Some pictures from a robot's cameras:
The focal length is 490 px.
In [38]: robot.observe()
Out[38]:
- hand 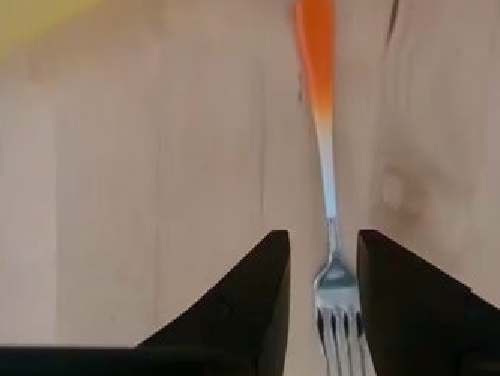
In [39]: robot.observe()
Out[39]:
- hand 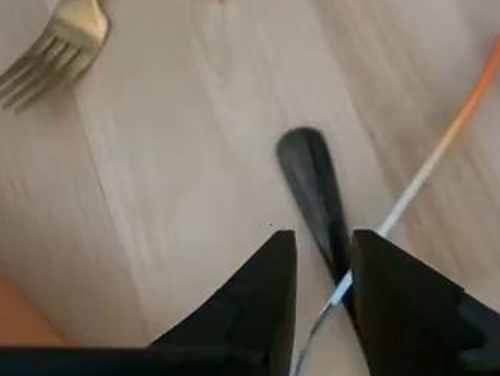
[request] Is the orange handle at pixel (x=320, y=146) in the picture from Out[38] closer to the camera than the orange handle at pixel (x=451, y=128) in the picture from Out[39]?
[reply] no
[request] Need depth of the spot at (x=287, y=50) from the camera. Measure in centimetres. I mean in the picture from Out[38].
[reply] 20.8 cm
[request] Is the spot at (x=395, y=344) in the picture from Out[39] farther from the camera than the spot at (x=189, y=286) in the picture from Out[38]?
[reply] no
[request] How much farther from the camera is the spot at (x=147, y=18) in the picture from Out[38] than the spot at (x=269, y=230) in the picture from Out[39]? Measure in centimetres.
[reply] 4.3 cm
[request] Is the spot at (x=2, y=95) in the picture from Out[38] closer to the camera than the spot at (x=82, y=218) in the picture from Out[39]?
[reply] no
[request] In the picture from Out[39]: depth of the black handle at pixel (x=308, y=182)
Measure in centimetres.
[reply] 16.4 cm
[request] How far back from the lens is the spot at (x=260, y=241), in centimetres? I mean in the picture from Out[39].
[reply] 16.7 cm
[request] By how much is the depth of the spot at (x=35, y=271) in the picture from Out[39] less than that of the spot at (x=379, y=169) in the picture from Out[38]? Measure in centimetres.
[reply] 3.7 cm
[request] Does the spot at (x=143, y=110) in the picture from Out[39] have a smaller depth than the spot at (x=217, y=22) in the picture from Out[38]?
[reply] yes
